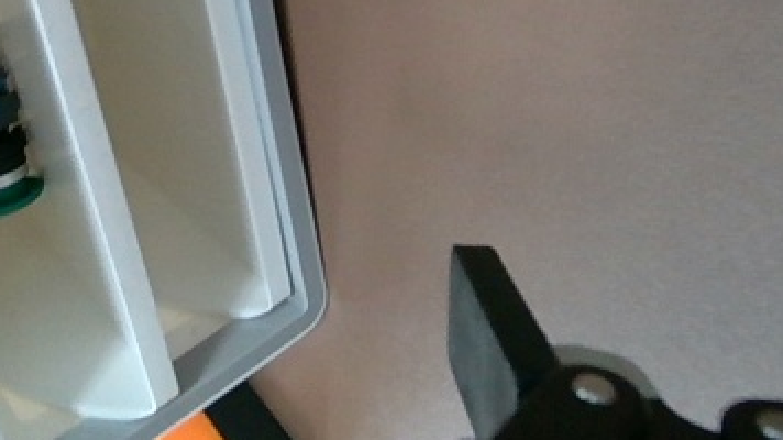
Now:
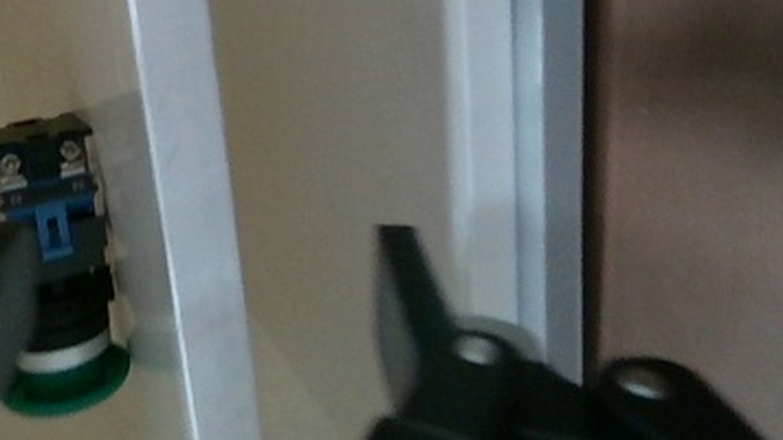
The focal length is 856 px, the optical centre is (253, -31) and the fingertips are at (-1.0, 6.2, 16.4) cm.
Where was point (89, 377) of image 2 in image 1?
[18, 191]
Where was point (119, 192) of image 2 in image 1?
[22, 77]
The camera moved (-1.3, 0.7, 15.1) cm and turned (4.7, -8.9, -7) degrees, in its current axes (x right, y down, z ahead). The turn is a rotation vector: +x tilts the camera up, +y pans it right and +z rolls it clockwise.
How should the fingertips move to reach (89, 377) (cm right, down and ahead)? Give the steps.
Same point in image 1: (18, 191)
Lens distortion: small
With the camera's turn undone = (18, 191) rotated by (-4.7, 8.9, 7) degrees = (123, 237)
Parallax in y = 237 - 377 = -140 px
Pixels from centre = 237 - (-31) = 268 px
Depth = (focal length * move down - pixels from centre * move ahead) / parallax = (856 * 0.7 - 268 * 15.1) / (-140) = (599.2 - 4046.8) / (-140) = -3447.6 / (-140) = 24.6 cm
Right of the camera = (x - centre x) * depth / focal length = (89 - 253) * 24.6 / 856 = -4.7 cm
Down from the camera = (y - centre y) * depth / focal length = (377 - (-31)) * 24.6 / 856 = 11.7 cm
Offset = (right, down, depth) - fingertips = (-4.7, 11.7, 24.6) - (-1.0, 6.2, 16.4) = (-3.7, 5.5, 8.2) cm
Would the fingertips close on that exact spot? no
